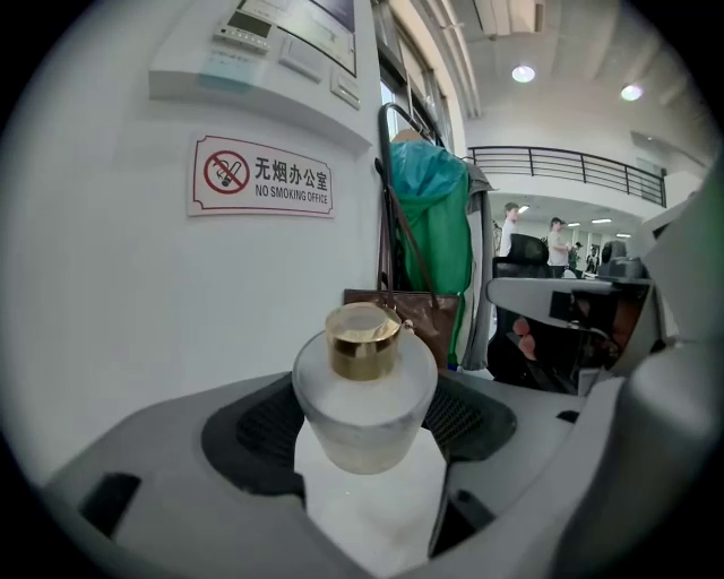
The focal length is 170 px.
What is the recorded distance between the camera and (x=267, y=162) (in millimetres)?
209

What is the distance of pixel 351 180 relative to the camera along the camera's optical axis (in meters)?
0.347

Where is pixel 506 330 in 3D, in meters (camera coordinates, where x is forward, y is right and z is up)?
(0.800, 0.831, -0.244)

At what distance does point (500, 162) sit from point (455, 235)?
5619 mm

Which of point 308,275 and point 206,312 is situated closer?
point 206,312

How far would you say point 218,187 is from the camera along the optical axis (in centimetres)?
16.6

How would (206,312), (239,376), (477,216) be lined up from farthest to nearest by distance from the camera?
(477,216)
(239,376)
(206,312)

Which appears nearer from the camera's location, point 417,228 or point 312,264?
point 312,264

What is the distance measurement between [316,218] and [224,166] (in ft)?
0.575

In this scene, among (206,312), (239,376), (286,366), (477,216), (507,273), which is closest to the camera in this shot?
(206,312)

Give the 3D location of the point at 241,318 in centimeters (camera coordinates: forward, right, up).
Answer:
(22.2, -17.9, -4.4)

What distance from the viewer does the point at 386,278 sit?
44.7 centimetres

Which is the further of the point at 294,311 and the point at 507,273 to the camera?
the point at 507,273

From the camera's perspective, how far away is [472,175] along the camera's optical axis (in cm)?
42.6

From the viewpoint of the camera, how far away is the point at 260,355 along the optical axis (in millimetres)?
251

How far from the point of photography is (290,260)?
0.909 ft

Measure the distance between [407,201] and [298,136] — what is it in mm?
325

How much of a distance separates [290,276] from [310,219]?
0.111 metres

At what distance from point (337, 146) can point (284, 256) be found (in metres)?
0.269

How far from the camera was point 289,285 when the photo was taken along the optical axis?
0.922 feet

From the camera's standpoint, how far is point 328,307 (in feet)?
1.183

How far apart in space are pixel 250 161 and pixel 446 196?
20.04 inches

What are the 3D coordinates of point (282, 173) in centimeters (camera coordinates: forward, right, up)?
(23.4, -13.0, 18.9)
